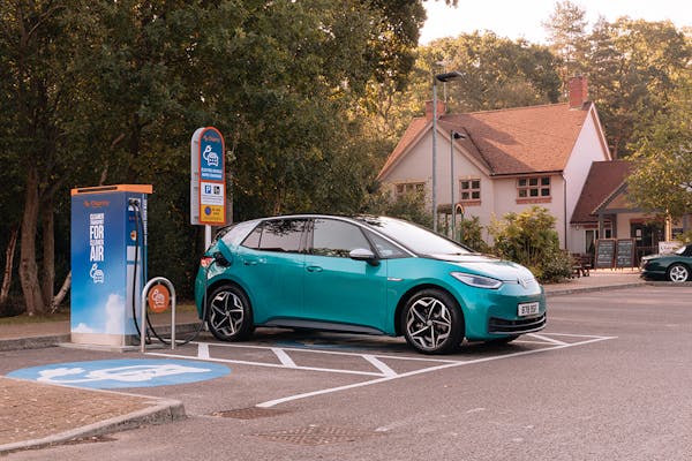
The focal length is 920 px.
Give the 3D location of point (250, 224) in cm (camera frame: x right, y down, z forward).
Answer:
(-136, -9, 1312)

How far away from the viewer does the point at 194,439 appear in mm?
6473

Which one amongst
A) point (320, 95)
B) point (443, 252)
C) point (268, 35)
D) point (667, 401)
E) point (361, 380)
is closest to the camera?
point (667, 401)

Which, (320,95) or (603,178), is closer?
(320,95)

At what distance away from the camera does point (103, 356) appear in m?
11.5

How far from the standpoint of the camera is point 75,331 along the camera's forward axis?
12.8 metres

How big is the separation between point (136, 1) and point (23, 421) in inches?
442

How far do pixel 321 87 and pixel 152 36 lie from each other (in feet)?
19.3

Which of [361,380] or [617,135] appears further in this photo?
[617,135]

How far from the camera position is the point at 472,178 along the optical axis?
176 ft

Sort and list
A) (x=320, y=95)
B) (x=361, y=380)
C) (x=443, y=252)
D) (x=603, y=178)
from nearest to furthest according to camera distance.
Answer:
(x=361, y=380), (x=443, y=252), (x=320, y=95), (x=603, y=178)

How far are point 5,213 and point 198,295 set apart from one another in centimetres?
982

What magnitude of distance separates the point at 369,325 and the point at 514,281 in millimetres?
1876

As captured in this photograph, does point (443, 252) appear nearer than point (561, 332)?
Yes

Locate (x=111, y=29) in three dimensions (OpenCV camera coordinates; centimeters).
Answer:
(-432, -370, 1689)

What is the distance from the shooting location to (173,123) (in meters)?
17.1

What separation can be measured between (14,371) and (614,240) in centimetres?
3423

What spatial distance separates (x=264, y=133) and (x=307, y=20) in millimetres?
2294

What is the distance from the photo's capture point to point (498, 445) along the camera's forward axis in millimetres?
6078

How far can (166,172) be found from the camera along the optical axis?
20609 millimetres

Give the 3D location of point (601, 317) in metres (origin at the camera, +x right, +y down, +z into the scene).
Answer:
(4.65, 1.58, 16.70)

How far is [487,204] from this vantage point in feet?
174

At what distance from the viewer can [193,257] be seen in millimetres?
24297
